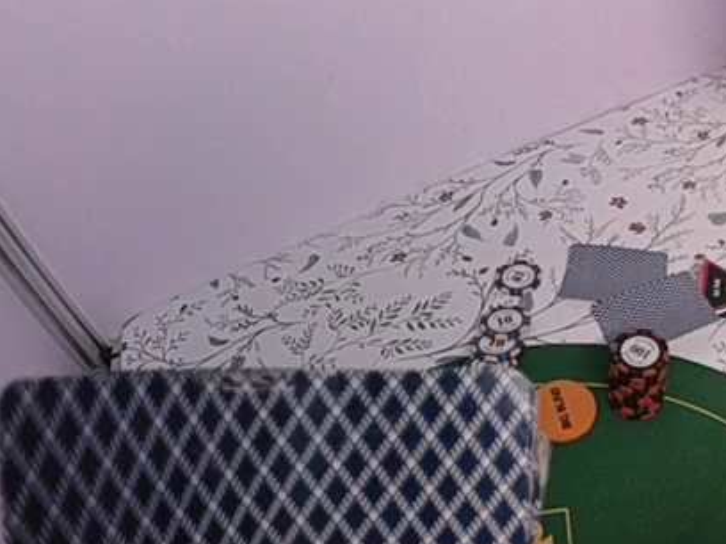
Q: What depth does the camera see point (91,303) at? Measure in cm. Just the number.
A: 59.8
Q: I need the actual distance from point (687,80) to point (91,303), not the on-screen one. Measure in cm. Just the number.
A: 73.0
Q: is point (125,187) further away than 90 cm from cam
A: no
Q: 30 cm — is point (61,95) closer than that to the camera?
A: no
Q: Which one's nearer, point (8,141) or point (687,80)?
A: point (8,141)
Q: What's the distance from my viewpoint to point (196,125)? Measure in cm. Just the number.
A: 52.4
